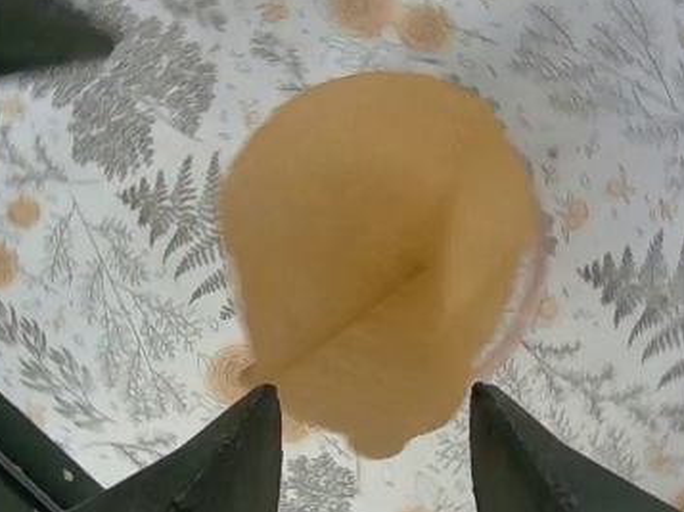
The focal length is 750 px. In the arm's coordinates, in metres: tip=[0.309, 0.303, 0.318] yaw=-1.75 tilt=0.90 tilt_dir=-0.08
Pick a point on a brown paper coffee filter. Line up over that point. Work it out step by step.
Brown paper coffee filter: pixel (382, 206)
Spot straight below the gripper: (408, 371)
Gap right in the image ≈ -0.011 m
Gap up in the image ≈ 0.058 m
Image right, in the arm's axes = (cos(yaw), sin(yaw)) = (cos(-1.75), sin(-1.75)) = (-0.178, -0.984)
Image up, in the arm's axes = (-sin(yaw), cos(yaw)) = (0.984, -0.178)
Move = gap right × image right + gap up × image up = -0.011 × (-0.178, -0.984) + 0.058 × (0.984, -0.178) = (0.059, 0.000) m
New position = tip + move = (0.309, 0.303) + (0.059, 0.000) = (0.368, 0.303) m
Length of the move = √(0.059² + 0.000²) = 0.059 m
Lined up before moving (within 0.02 m)? 0.059 ≥ 0.02, so no
